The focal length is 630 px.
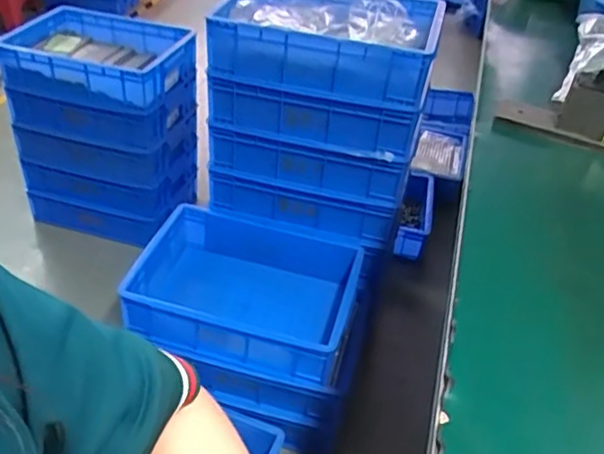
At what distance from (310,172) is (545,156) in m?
0.552

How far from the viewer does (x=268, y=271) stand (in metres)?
1.352

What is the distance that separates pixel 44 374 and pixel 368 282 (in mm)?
1118

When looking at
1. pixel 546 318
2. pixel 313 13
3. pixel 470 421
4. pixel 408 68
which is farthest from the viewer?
pixel 313 13

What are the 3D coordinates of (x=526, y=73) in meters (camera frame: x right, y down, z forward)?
(0.330, -0.226, 0.941)

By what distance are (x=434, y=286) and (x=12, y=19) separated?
6.858 ft

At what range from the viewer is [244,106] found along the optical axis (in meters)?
1.184

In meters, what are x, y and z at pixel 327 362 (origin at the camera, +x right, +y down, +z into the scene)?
(0.044, 0.231, 1.074)

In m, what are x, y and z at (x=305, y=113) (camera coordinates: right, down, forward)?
(0.007, -0.209, 1.163)

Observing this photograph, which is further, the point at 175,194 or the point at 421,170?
the point at 421,170

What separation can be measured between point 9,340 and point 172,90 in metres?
1.387

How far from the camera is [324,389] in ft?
3.650

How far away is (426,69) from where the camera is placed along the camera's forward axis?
107.1 cm

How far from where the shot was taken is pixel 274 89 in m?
1.144

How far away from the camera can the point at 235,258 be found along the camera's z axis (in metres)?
1.359

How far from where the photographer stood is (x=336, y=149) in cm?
118.8

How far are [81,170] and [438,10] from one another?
93.8 centimetres

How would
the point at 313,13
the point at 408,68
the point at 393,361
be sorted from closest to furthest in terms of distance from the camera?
the point at 408,68, the point at 313,13, the point at 393,361

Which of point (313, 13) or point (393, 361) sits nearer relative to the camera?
point (313, 13)

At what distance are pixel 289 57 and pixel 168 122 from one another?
1.673 feet

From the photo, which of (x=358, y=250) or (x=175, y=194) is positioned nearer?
(x=358, y=250)

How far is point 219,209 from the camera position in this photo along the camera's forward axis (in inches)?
52.64

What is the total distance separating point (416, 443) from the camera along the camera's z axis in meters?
1.386
